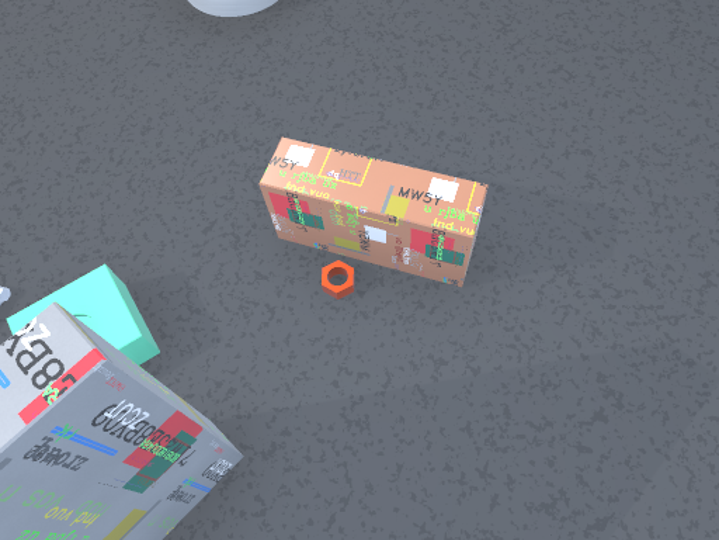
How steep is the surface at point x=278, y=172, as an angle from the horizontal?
0°
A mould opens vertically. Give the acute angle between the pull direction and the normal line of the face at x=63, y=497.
90°
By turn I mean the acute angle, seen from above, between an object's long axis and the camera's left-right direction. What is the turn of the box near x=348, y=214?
19°
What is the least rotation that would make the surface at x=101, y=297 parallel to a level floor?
0°
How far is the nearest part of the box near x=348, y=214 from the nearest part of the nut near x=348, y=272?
0.8 cm
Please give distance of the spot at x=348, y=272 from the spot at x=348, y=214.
4.5 cm
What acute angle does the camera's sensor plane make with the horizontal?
27°
